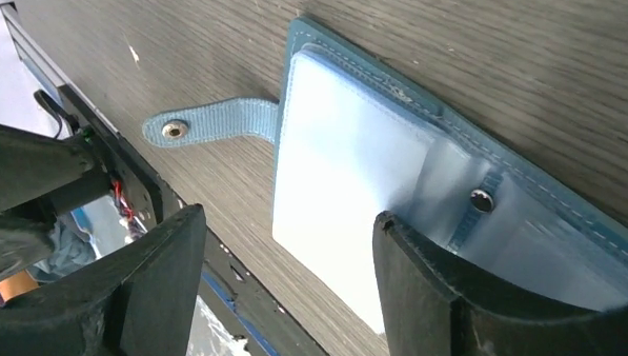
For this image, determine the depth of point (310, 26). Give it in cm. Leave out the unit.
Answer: 14.0
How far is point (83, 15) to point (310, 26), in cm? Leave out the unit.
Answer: 24.9
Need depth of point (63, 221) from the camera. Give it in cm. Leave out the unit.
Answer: 80.6
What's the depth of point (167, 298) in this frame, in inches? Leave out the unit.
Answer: 4.2
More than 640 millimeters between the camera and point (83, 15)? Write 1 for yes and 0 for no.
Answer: 0
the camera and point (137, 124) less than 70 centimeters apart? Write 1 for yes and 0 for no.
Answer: 1
